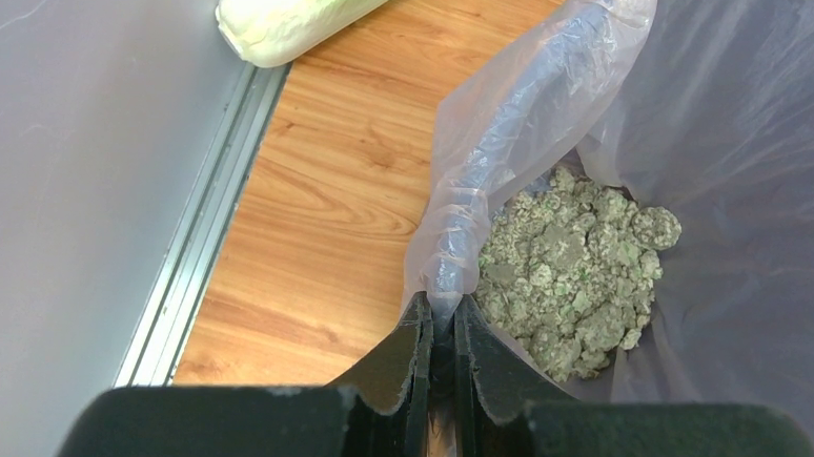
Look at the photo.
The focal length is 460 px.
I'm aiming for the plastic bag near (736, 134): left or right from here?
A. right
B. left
A. right
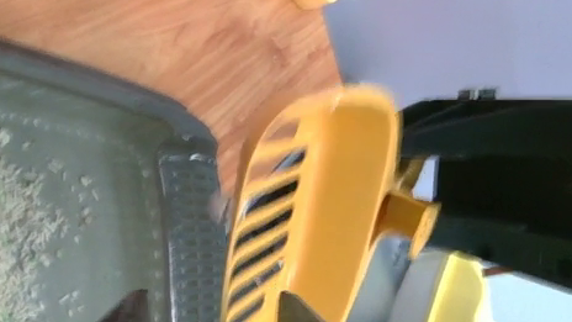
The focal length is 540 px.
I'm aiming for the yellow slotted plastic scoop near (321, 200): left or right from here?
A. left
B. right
B. right
